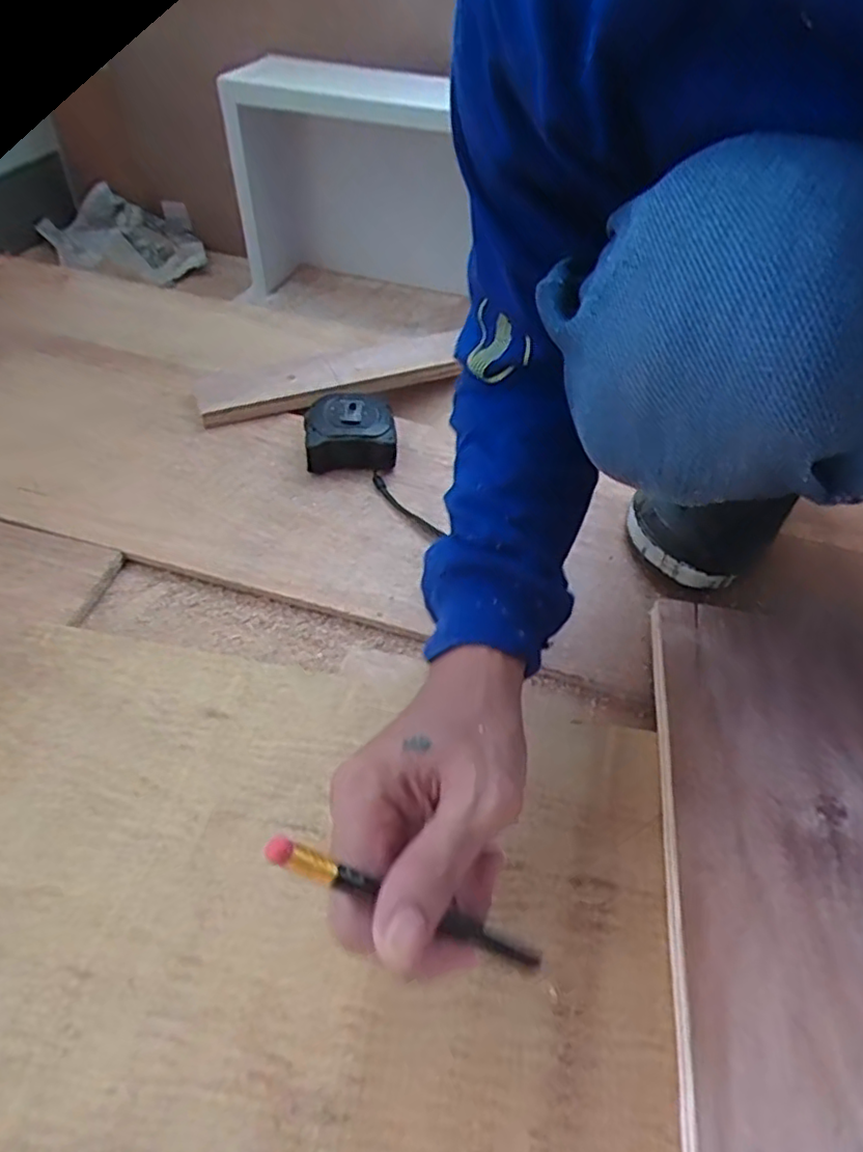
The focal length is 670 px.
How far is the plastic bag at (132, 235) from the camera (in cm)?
101.9
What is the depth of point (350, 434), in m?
0.622
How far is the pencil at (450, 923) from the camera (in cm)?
25.8
